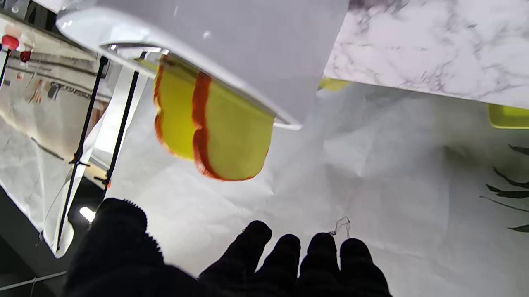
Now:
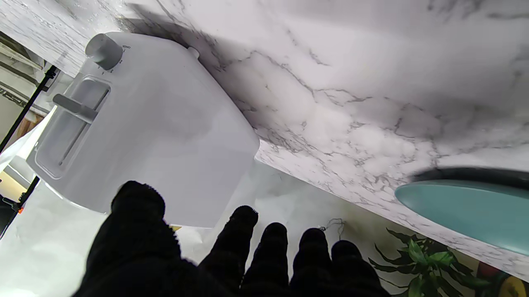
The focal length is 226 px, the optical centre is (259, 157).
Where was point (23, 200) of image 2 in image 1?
[109, 175]
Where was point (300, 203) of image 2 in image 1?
[380, 134]
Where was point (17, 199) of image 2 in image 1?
[104, 176]
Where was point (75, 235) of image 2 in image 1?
[156, 200]
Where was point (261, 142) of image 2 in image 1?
[342, 18]
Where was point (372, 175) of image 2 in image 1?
out of view
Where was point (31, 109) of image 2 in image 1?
[97, 97]
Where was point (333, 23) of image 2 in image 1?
out of view
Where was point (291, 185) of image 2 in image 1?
[365, 117]
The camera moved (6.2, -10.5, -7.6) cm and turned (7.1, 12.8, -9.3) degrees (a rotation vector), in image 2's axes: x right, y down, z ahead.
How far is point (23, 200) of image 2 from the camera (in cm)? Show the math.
Same point in image 1: (109, 175)
Lens distortion: small
Without the rotation = (109, 175) rotated by (-7.1, -12.8, 9.3) degrees = (16, 175)
Shift in y = 175 − 200 = -25 px
Pixels from centre = 175 − 157 = 18 px
Depth = (focal length × move down − pixels from centre × move ahead) ÷ shift = (226 × (-10.5) − 18 × (-7.6)) ÷ (-25) = (-2373 − (-136.8)) ÷ (-25) = -2236.2 ÷ (-25) = 89.4 cm
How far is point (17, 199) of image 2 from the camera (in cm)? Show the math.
Same point in image 1: (104, 176)
Lens distortion: too large to triangulate
Depth ≈ 93.7 cm
